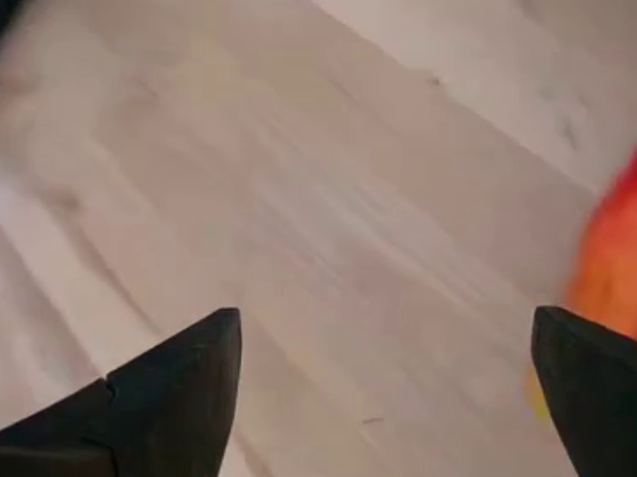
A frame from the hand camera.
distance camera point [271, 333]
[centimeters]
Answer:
Seen from the camera, point [271, 333] lies at a depth of 27.9 centimeters.
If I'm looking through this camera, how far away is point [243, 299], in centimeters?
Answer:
Seen from the camera, point [243, 299] lies at a depth of 28.9 centimeters.
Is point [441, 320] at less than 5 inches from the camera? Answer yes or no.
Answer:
No
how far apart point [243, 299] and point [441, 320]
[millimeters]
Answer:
Between point [243, 299] and point [441, 320], the distance is 103 millimeters.
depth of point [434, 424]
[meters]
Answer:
In this image, the depth of point [434, 424] is roughly 0.237 meters.
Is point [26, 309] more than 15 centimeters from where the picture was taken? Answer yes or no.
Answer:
Yes
